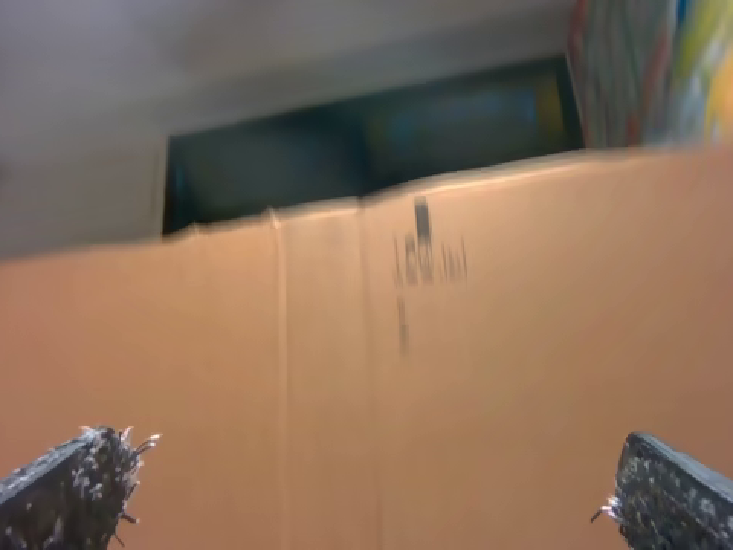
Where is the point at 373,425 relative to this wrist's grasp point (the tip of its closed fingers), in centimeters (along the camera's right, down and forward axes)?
(0.8, 17.8, 60.5)

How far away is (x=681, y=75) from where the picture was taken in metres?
1.279

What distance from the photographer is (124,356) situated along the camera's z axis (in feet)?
2.750

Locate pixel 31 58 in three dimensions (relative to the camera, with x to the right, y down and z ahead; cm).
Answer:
(-185.1, -119.6, 275.3)

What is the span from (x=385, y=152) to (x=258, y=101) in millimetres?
867

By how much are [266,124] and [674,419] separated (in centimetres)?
289.5

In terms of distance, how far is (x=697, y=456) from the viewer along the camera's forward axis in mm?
583

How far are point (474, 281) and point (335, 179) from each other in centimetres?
225.9

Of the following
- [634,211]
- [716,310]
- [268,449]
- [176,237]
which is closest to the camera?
[716,310]

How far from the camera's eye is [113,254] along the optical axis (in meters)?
0.902

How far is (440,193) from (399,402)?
320mm

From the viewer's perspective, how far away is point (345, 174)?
9.397 feet

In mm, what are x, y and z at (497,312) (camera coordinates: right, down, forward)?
(184, 52, 693)

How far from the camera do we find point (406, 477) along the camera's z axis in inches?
26.37

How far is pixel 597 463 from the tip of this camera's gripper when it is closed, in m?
0.624

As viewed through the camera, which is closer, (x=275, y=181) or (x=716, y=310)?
(x=716, y=310)

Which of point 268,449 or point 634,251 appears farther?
point 268,449

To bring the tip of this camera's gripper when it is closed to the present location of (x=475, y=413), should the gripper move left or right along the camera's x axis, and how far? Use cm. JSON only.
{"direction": "right", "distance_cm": 14.6}

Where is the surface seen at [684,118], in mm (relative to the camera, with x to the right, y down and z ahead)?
(846, -416, 1281)

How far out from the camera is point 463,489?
64.7cm

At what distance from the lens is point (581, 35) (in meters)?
2.344

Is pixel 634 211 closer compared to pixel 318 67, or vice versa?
pixel 634 211

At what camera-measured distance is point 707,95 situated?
3.753 ft

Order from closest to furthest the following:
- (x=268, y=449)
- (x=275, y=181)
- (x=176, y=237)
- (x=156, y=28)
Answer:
1. (x=268, y=449)
2. (x=176, y=237)
3. (x=156, y=28)
4. (x=275, y=181)

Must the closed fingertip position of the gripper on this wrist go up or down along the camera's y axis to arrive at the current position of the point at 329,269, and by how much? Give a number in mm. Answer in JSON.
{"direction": "up", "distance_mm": 43}

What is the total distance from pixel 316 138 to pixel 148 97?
3.430ft

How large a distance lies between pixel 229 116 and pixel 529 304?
9.519 ft
